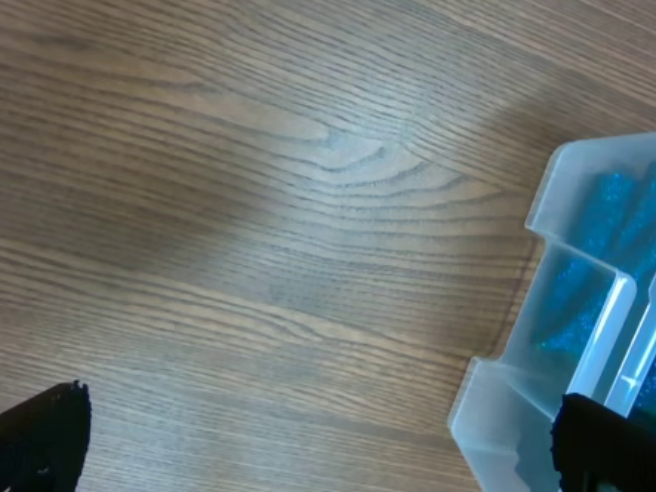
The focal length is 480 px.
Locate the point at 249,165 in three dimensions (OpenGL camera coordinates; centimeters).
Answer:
(-4.9, 5.0, -29.8)

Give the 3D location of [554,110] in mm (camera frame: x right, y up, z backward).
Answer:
(155, 93, -330)

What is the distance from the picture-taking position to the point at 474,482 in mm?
390

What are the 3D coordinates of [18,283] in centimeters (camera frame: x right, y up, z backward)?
(-18.7, -2.3, -28.6)

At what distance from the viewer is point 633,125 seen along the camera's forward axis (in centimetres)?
34.5

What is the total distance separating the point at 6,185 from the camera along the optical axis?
0.273 m

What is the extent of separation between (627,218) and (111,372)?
35.3 cm

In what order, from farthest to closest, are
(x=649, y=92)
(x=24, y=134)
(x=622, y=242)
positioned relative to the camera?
(x=649, y=92)
(x=622, y=242)
(x=24, y=134)

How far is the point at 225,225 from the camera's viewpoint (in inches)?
11.95

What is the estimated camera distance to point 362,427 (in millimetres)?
357

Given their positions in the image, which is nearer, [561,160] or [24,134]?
[24,134]

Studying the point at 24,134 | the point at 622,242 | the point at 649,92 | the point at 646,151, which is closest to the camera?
the point at 24,134

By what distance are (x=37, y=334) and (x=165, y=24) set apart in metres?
0.203

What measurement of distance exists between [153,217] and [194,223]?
0.025 metres

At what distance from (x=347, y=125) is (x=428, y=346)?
0.168 meters

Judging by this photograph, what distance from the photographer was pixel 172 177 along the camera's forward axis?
0.953 feet

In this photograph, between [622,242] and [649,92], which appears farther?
[649,92]

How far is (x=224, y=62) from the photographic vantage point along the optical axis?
282 mm

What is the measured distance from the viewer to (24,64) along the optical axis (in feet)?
0.857

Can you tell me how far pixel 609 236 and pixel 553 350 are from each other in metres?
0.088

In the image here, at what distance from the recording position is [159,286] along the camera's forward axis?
0.304 m

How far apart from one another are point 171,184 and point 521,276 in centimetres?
25.4
